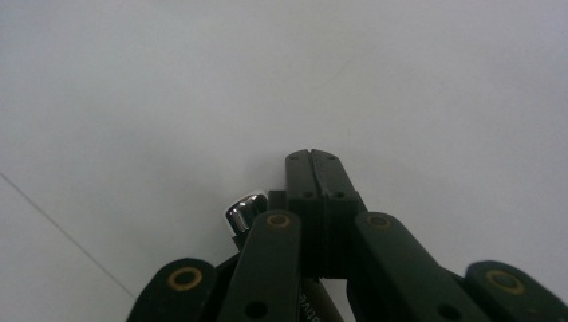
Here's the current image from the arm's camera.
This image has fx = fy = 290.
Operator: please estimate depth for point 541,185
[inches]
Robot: 5 inches
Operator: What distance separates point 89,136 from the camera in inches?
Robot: 5 inches
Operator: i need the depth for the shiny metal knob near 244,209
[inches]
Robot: 4 inches
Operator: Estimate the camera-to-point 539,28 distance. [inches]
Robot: 5 inches
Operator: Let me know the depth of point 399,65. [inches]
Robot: 5 inches
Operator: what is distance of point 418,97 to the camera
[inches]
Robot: 5 inches
